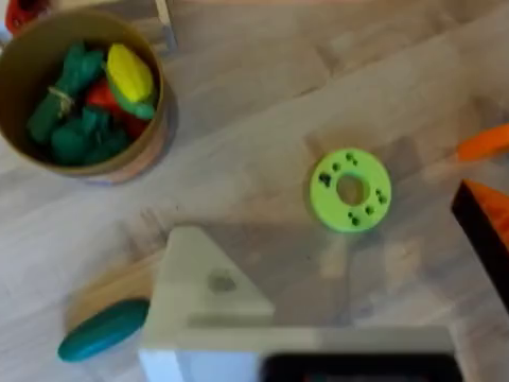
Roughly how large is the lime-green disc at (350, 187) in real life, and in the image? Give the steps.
Physical span ≈ 8.9 cm
Opposite edges: (350, 149), (350, 231)
Span in the image = 231 - 149 = 82 px
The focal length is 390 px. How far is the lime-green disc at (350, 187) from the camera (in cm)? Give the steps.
Distance from the camera = focal length · physical span / span in the image = 390 · 8.9 / 82 = 42.3 cm
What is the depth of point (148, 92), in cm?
31.6
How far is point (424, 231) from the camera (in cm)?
43.0
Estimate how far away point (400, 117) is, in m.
0.455
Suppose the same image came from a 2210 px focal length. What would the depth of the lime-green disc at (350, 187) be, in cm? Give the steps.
Distance from the camera = focal length · physical span / span in the image = 2210 · 8.9 / 82 = 239.9 cm
